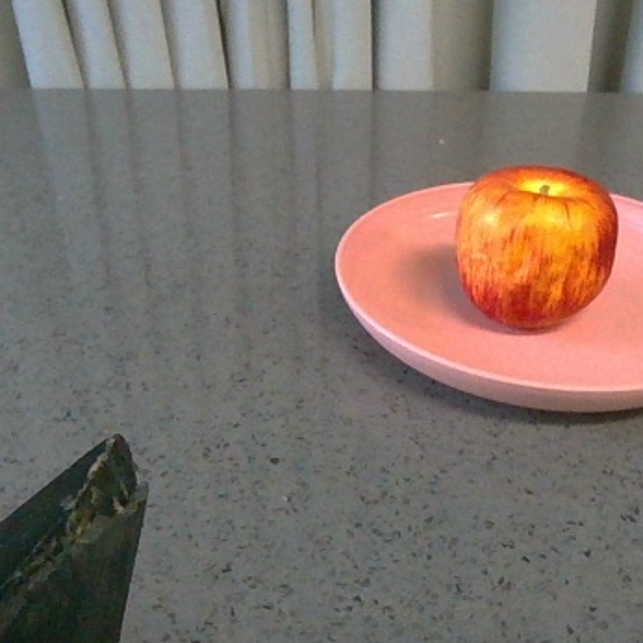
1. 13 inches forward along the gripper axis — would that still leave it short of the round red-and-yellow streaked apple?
No
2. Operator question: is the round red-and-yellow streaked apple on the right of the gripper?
Yes
